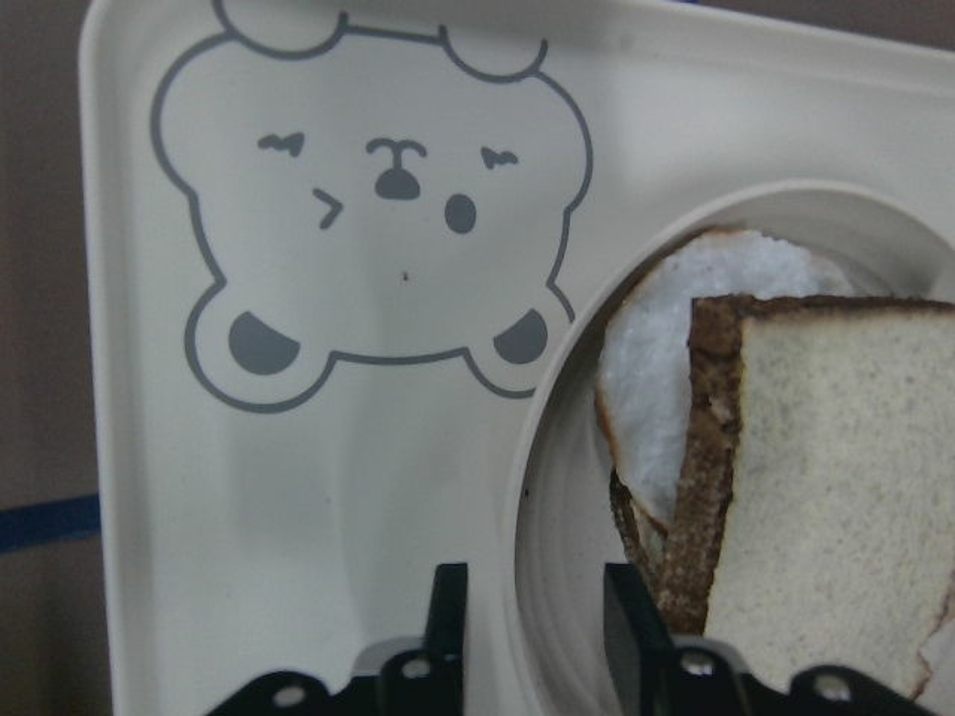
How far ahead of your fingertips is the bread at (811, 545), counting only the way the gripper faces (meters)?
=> About 0.03 m.
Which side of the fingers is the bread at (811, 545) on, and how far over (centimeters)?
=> Right by 8 cm.
